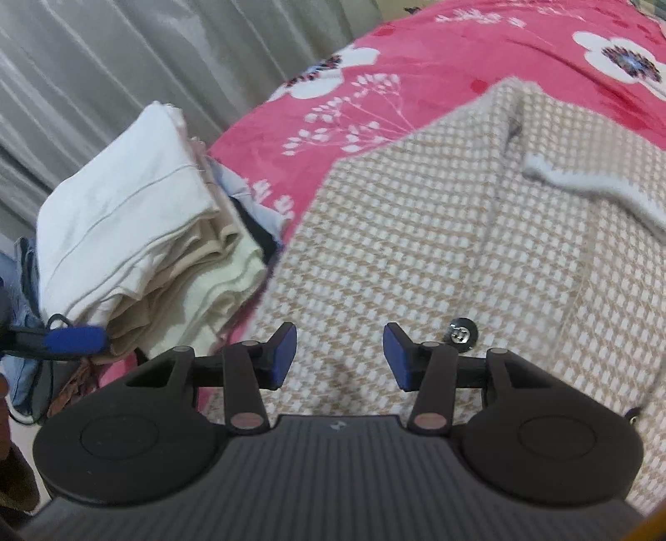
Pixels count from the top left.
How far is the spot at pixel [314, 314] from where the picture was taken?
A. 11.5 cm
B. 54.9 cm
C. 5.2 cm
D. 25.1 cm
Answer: D. 25.1 cm
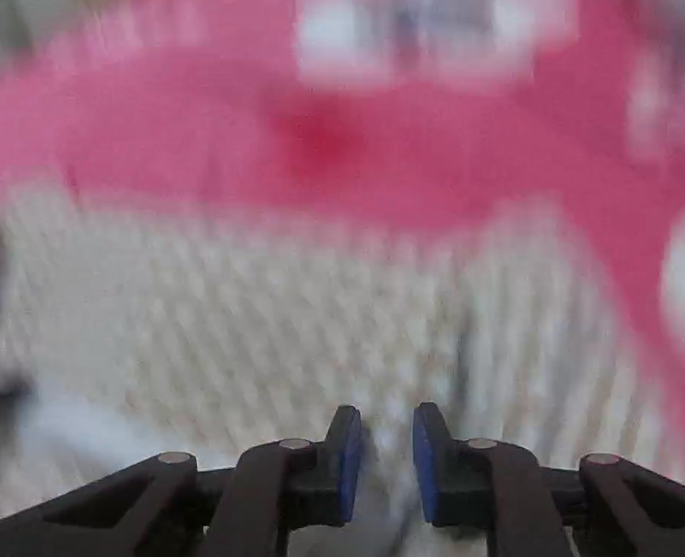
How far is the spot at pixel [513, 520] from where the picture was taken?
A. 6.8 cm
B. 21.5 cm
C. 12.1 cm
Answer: A. 6.8 cm
